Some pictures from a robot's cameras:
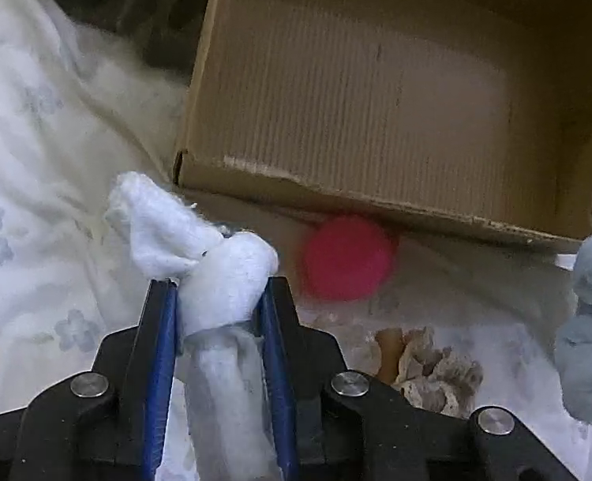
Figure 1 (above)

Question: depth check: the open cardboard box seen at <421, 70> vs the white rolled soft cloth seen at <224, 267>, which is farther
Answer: The open cardboard box.

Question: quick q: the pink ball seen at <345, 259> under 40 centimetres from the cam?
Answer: Yes.

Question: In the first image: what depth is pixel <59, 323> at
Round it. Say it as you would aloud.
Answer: Twenty-one centimetres.

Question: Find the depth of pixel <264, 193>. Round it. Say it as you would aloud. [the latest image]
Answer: Twenty-two centimetres.

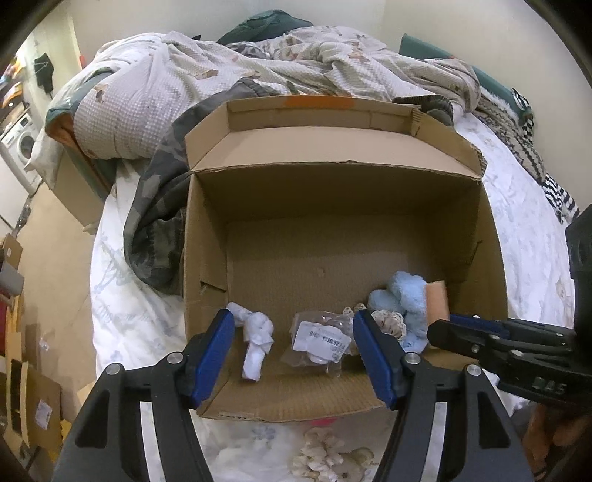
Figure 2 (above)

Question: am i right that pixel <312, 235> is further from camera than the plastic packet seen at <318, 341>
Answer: Yes.

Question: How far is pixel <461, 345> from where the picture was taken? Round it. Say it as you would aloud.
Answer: Ten centimetres.

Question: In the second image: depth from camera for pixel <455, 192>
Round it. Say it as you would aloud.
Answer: Twenty centimetres.

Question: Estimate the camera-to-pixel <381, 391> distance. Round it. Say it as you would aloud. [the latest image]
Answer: Seven centimetres.

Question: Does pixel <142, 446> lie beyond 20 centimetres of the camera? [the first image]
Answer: No.

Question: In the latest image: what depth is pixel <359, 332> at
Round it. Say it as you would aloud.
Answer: Eleven centimetres.

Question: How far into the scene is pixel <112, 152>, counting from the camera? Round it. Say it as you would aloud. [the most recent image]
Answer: Twenty-nine centimetres.

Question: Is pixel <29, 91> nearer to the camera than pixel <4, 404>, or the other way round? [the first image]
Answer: Pixel <4, 404>.

